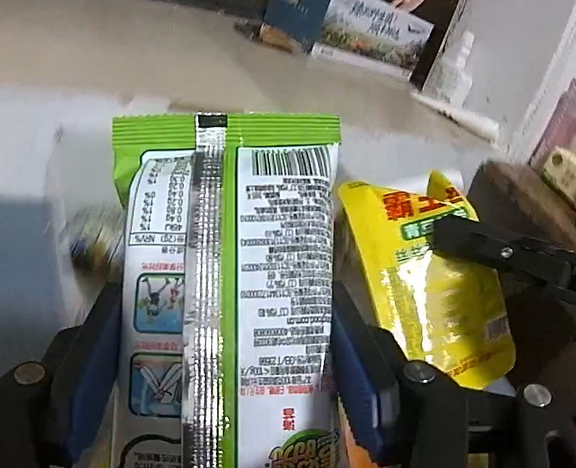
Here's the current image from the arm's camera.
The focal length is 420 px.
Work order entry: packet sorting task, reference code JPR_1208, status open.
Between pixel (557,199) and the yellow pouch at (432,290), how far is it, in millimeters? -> 727
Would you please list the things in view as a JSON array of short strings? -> ["green and white packet", "yellow packet", "dark gripper fingers", "blurry white bottle"]
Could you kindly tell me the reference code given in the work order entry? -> JPR_1208
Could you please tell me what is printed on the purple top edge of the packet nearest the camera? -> The top edge is green, not purple.
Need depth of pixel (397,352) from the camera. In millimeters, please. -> 99
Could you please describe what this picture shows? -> A green and white snack-style packet, seen from its printed back, stands upright between dark gripper fingers, with a shiny yellow packet and a blurry cluttered surface behind it.
